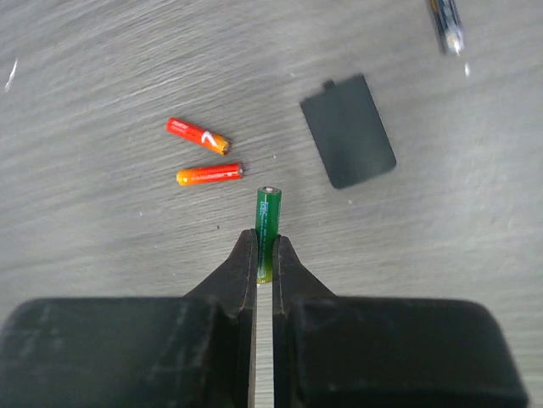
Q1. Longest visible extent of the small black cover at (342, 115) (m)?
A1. 0.060

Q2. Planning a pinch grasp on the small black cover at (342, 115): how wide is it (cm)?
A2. 3.7

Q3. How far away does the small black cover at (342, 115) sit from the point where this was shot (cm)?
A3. 18.5

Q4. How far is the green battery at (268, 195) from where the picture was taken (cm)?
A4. 13.8

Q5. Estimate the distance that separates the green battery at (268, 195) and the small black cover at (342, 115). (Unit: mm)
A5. 77

